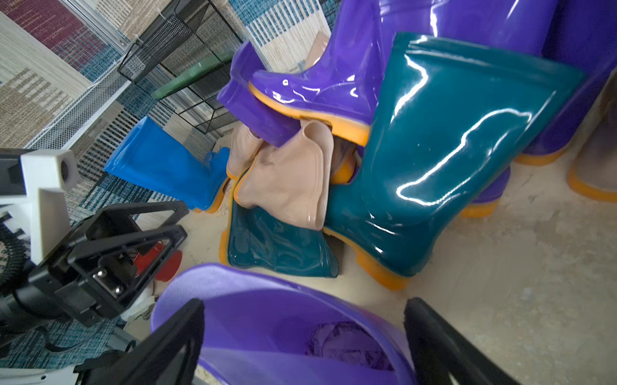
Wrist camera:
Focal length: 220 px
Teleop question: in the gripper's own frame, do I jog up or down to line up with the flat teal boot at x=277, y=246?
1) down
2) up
1
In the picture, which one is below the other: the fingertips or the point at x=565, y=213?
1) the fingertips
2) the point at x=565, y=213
1
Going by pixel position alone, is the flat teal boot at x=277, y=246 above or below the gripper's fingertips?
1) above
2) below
1
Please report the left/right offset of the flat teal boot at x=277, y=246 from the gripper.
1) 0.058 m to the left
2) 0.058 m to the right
1
